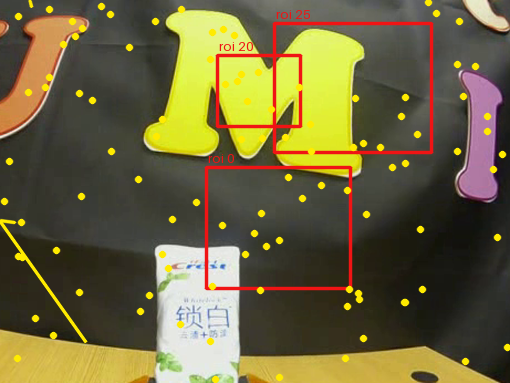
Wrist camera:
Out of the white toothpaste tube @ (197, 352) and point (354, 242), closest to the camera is the white toothpaste tube @ (197, 352).
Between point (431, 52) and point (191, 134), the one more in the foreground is point (191, 134).
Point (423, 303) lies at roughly 60.4cm from the camera.
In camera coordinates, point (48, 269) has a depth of 42.7cm.
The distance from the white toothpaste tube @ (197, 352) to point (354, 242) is 46.4cm.
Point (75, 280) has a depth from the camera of 43.6cm.
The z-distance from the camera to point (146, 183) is 47.5cm.
